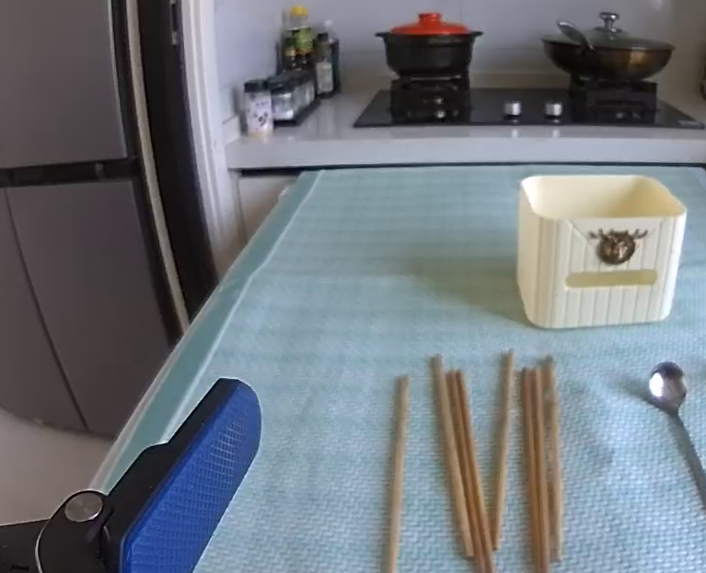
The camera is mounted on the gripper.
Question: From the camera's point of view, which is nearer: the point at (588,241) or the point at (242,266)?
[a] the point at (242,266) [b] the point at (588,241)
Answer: b

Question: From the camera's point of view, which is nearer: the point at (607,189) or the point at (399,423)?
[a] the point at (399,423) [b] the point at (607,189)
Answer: a

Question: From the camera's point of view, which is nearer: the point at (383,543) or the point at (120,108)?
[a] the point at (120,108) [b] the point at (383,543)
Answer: b

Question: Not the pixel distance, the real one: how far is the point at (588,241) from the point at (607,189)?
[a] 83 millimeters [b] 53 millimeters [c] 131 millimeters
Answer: c

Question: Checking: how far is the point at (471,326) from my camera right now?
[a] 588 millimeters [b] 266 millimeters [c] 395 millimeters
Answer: a

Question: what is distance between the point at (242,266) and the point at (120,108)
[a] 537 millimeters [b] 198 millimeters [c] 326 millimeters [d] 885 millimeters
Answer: a

